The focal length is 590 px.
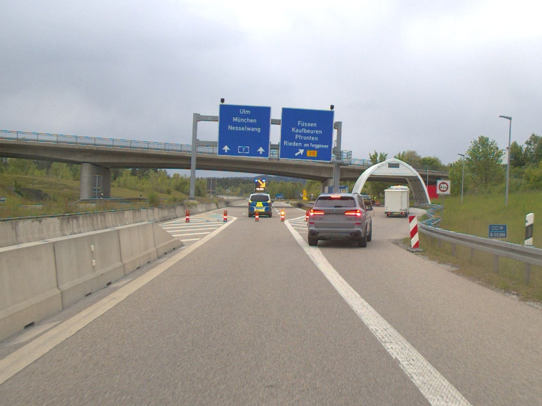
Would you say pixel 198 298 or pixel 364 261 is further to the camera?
pixel 364 261

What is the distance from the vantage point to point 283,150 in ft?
197

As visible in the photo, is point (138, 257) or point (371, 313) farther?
point (138, 257)

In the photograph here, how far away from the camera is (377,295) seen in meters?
9.70

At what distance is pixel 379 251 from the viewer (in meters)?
17.9

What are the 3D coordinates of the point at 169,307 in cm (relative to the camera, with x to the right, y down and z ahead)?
(-143, 141, 844)

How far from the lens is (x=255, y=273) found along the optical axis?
1236 cm

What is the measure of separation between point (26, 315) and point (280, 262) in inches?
333

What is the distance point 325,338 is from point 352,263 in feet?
26.7

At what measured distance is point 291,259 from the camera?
15.5m

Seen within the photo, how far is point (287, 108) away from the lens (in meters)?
59.9

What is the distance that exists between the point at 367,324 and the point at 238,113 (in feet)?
176

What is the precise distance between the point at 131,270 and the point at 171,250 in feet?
16.4

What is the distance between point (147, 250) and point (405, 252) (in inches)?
335

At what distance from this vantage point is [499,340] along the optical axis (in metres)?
6.47

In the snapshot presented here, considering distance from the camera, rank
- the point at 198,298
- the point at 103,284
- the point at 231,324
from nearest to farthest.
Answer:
the point at 231,324, the point at 198,298, the point at 103,284

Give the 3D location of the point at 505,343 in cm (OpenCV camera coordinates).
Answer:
(254, 146, 630)

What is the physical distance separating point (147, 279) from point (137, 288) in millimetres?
1172

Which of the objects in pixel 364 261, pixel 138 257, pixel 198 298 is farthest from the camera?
pixel 364 261

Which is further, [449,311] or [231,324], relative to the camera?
[449,311]

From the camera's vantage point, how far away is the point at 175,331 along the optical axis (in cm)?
689

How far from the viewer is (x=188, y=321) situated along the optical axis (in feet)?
24.4

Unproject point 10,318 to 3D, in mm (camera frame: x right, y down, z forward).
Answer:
(-2755, 1172, 6448)
